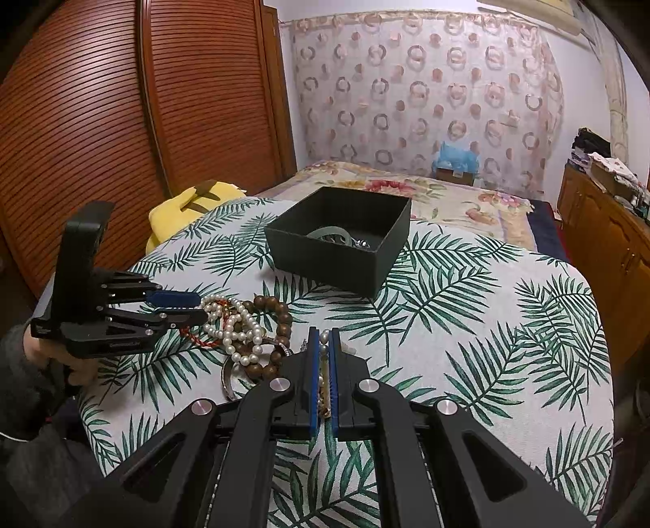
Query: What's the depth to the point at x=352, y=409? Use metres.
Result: 0.072
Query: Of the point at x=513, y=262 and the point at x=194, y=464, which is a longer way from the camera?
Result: point at x=513, y=262
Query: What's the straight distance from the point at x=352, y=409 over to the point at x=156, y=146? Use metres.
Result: 1.040
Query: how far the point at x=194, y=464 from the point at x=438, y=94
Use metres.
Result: 2.175
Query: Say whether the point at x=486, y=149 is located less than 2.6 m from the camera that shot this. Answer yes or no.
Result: yes
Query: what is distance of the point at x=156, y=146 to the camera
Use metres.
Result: 0.697
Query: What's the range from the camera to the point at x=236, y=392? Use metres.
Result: 0.176
